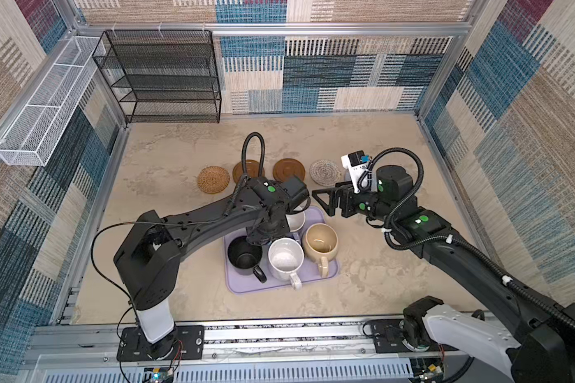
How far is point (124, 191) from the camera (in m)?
1.030
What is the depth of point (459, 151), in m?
1.046
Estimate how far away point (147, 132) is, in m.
1.203
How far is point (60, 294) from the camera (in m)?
0.875
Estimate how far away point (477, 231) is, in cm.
97.0
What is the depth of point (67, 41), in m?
0.892
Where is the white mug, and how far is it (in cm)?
(286, 255), 86.6 cm
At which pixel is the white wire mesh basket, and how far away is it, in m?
(38, 126), 0.738 m
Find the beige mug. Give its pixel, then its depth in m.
(320, 240), 0.893 m
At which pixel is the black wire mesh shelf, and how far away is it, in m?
(152, 74), 1.111 m
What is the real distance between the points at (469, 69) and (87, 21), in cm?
118.8
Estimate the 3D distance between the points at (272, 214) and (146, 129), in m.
0.794
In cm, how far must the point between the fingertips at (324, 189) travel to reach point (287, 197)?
18.3
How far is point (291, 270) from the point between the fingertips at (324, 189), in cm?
21.6
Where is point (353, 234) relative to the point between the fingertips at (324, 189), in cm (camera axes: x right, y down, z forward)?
11.0, 15.1, 12.3
